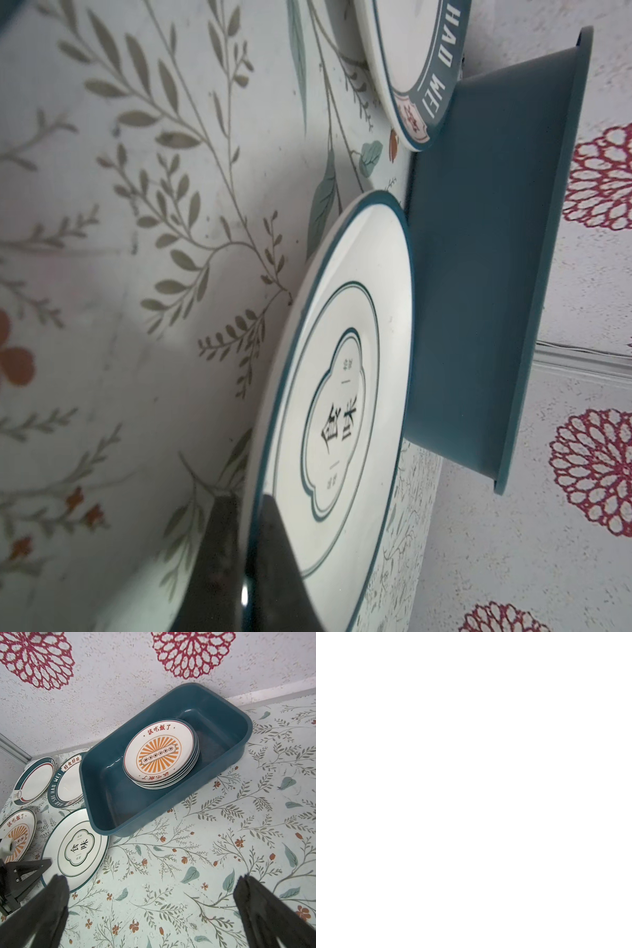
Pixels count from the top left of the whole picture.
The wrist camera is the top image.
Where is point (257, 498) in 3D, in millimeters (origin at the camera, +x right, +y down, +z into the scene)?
(-14, 39, 79)

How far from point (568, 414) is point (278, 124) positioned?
908 mm

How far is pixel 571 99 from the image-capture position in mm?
184

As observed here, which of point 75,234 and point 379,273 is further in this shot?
point 379,273

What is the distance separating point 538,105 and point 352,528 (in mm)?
215

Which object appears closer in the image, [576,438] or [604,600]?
[604,600]

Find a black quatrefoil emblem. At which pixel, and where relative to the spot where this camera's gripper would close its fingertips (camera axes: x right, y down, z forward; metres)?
(342, 394), offset (0.030, -0.017, 0.073)

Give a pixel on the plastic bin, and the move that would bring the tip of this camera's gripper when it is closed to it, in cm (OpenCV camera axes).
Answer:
(479, 274), offset (10.4, -7.1, 11.8)

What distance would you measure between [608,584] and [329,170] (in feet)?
2.884

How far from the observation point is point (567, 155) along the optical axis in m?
0.187

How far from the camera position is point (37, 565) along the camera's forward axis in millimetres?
55

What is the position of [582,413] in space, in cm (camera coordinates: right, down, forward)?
(50.8, 17.9, 81.9)

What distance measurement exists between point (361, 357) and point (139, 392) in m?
0.127

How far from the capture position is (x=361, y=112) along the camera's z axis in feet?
0.508

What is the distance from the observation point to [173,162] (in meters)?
0.070

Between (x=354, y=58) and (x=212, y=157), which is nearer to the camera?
(x=212, y=157)

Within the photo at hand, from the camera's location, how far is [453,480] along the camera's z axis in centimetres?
82.7

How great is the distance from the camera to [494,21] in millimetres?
349

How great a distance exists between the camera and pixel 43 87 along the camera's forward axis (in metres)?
0.046
